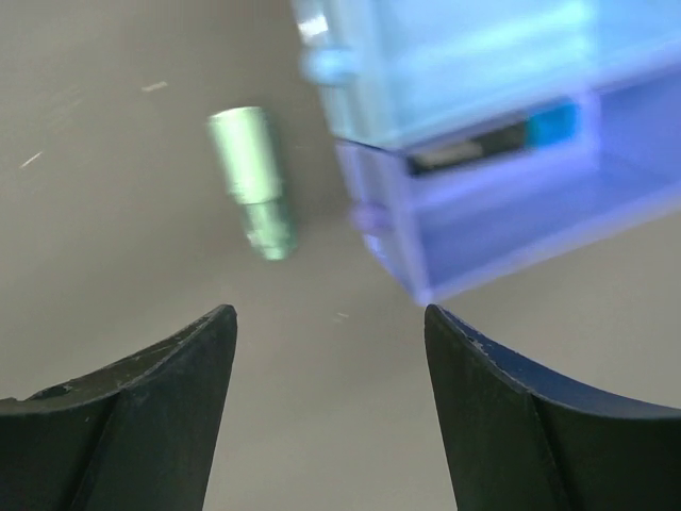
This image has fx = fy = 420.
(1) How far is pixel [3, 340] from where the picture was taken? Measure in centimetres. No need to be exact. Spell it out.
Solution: twenty-three centimetres
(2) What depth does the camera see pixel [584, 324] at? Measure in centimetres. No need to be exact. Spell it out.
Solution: thirty-two centimetres
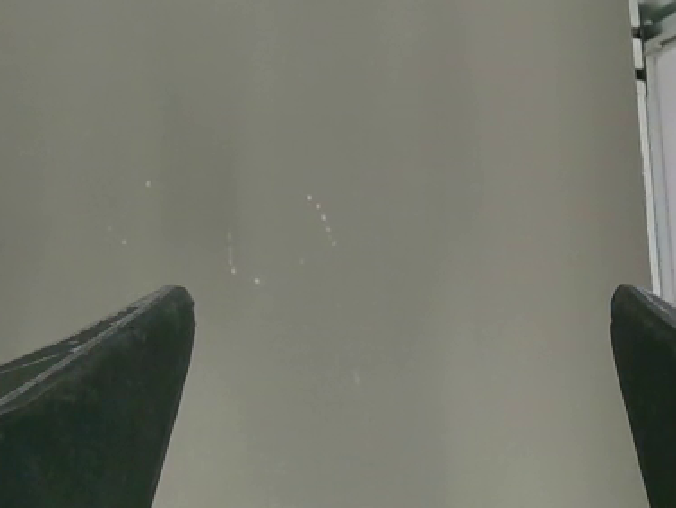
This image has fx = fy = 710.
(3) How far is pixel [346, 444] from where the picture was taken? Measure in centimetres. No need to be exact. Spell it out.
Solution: thirty-five centimetres
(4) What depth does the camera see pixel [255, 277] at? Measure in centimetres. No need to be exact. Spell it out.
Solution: thirty-five centimetres
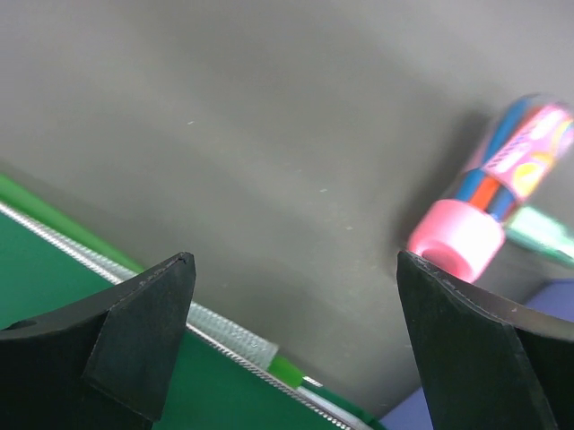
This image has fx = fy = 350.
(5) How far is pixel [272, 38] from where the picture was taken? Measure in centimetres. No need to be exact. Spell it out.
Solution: twenty-two centimetres
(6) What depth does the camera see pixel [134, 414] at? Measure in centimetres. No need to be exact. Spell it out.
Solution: ten centimetres
